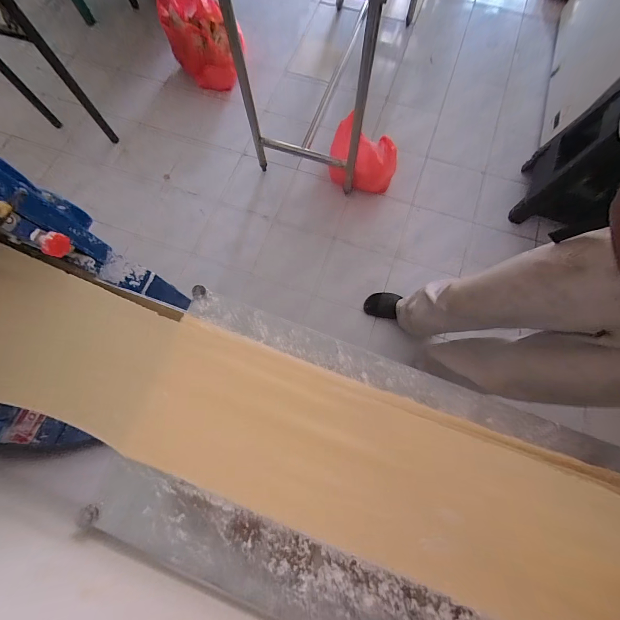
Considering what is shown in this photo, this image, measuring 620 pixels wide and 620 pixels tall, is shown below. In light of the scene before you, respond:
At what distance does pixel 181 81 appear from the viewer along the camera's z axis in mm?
1602

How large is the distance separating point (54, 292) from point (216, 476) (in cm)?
39.7

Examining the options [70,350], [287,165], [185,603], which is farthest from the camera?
[287,165]

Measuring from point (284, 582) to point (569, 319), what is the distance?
2.094 feet

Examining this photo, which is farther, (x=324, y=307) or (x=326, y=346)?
(x=324, y=307)

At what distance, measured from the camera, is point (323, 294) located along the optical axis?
1332 mm

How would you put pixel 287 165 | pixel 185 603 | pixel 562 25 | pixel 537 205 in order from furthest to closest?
pixel 562 25, pixel 287 165, pixel 537 205, pixel 185 603

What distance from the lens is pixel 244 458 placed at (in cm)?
46.5

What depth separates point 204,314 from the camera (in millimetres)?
515

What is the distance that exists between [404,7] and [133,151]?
180.0cm

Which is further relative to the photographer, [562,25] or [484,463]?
[562,25]

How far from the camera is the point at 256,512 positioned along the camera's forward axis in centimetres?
44.3

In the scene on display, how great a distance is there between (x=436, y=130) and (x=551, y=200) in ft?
2.311

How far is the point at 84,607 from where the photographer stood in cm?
35.6

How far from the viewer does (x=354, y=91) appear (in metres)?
1.581

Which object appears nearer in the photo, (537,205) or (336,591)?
(336,591)

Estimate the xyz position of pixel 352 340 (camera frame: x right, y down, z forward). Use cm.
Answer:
(17.8, 13.1, 125.6)

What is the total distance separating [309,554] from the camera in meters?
0.421

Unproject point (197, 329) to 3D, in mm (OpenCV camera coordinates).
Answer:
(-187, 33, 493)

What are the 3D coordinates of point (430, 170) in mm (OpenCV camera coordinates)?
(633, -729, 1544)

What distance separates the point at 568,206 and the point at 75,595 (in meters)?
1.875

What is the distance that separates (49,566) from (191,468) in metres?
0.186

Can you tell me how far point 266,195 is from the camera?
5.099 ft
